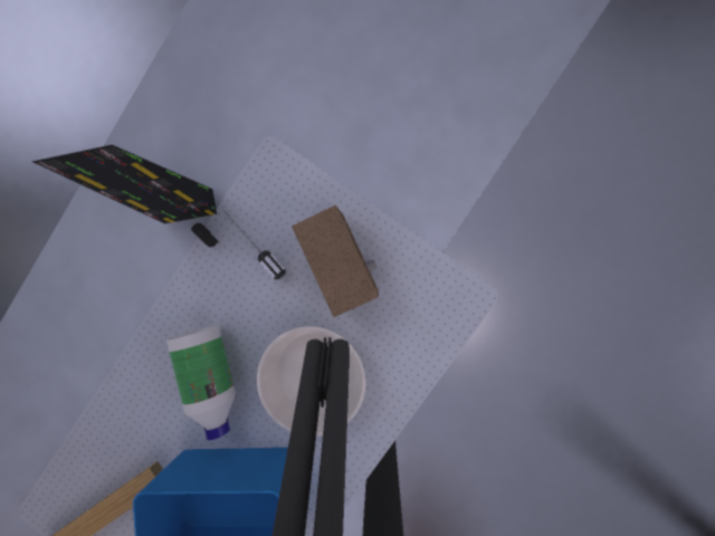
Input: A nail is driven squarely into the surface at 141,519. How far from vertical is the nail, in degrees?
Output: around 88°
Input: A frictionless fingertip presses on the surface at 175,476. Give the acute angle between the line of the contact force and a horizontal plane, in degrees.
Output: around 0°
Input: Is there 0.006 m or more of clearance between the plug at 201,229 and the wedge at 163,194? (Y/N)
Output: Y
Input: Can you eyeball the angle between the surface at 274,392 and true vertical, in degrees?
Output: around 20°
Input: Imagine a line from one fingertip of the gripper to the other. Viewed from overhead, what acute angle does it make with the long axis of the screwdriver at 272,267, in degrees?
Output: around 49°
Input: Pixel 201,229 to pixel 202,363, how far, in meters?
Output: around 0.180 m
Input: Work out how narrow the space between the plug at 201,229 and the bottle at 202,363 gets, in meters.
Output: around 0.110 m
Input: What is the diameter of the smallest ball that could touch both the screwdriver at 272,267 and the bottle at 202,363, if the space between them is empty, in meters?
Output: around 0.098 m
